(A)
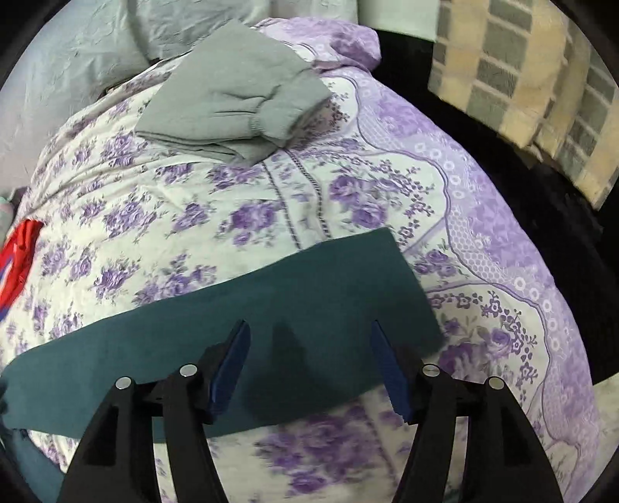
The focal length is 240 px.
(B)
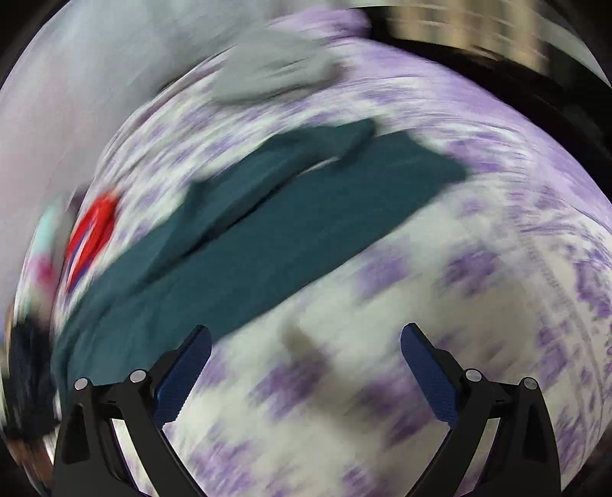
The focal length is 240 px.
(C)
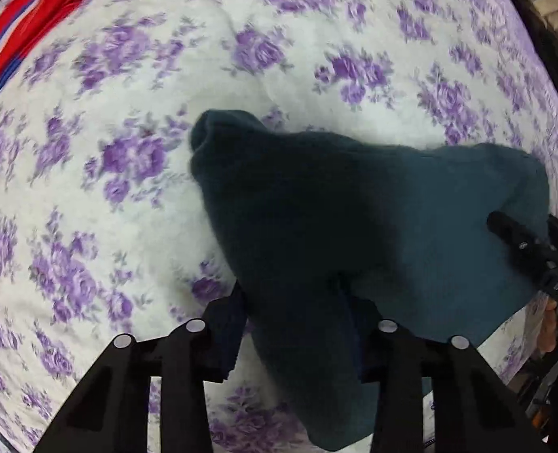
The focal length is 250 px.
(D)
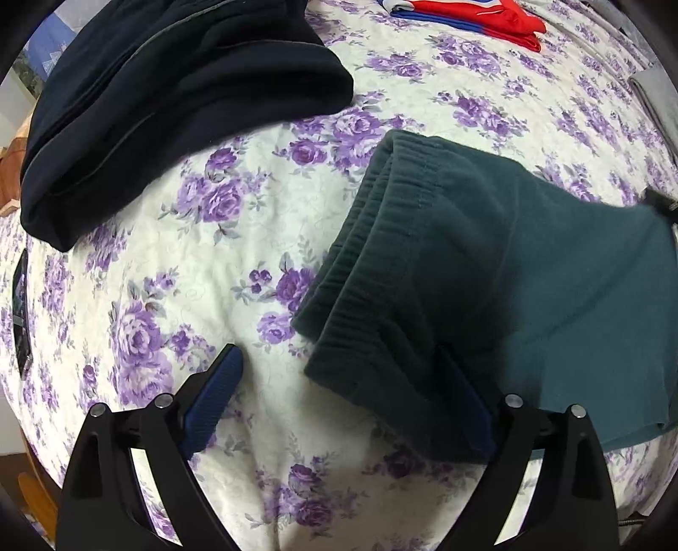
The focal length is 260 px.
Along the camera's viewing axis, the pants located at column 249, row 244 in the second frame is 21.2 centimetres out.
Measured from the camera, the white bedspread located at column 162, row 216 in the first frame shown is 21.1 centimetres away.
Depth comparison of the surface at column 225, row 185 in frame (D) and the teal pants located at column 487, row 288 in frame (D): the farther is the surface at column 225, row 185 in frame (D).
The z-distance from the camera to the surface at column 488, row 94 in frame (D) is 12.8 centimetres.
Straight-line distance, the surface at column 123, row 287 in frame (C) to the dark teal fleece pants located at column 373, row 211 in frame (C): 14.2 centimetres.
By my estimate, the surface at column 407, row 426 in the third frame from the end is 10.8 centimetres from the camera.
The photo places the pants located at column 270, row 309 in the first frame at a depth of 15.5 centimetres.
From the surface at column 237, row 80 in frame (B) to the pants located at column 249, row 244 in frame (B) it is 37.8 centimetres.
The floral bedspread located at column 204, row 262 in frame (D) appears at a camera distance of 10.2 centimetres.
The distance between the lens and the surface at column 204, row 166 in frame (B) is 33.0 centimetres.
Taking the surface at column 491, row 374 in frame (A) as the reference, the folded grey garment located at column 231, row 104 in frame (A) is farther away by 9.8 centimetres.
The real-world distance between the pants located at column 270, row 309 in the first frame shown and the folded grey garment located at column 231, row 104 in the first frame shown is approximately 23.3 centimetres.
